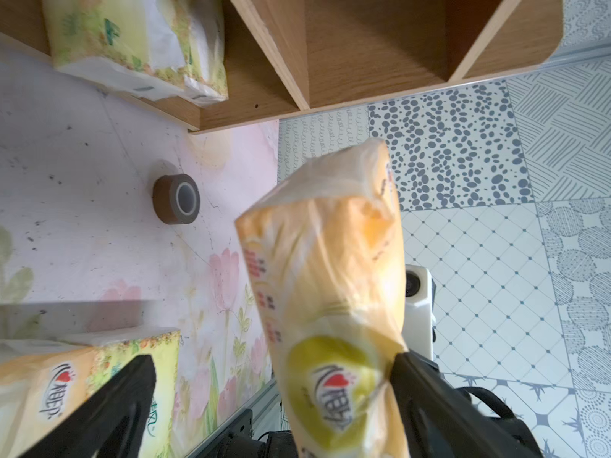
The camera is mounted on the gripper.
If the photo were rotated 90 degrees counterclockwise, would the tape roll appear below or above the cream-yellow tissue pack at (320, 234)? Below.
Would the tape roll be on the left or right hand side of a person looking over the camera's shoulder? Left.
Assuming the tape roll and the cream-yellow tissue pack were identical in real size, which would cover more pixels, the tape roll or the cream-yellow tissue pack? The cream-yellow tissue pack.
